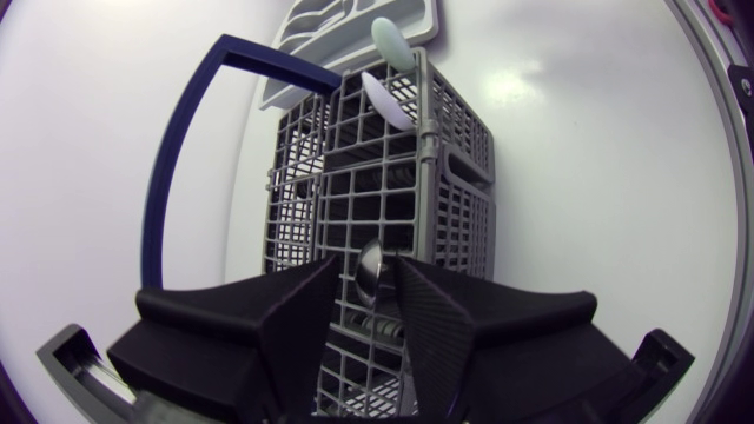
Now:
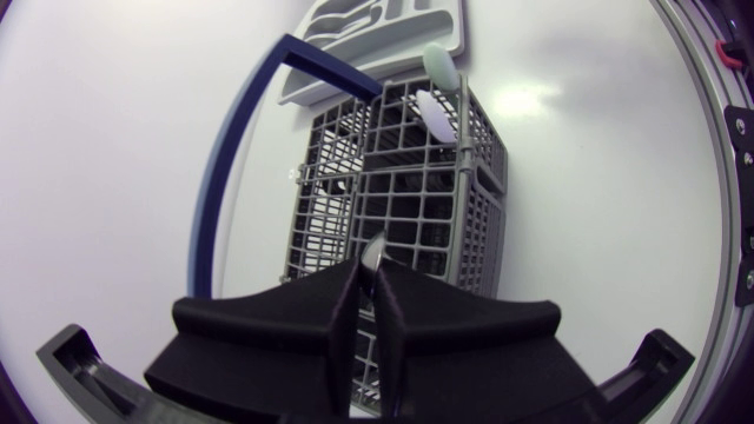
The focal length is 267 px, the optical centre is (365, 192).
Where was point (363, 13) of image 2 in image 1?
[338, 8]
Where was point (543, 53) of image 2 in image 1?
[524, 27]
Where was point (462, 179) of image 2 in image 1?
[424, 171]
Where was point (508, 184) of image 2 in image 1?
[496, 171]
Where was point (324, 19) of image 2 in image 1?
[300, 18]
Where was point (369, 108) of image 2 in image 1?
[329, 103]
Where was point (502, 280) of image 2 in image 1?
[495, 279]
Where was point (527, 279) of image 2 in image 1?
[522, 277]
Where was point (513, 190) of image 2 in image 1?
[501, 178]
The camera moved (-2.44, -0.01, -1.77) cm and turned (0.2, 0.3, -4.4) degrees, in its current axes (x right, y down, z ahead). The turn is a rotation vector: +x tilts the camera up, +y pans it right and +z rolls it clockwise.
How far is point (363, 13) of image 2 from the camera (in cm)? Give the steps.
In image 1: (338, 8)
Lens distortion: too large to triangulate
Estimated depth ≈ 45.0 cm
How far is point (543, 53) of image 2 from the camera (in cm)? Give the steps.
In image 1: (524, 27)
Lens distortion: too large to triangulate
Estimated depth ≈ 21.5 cm
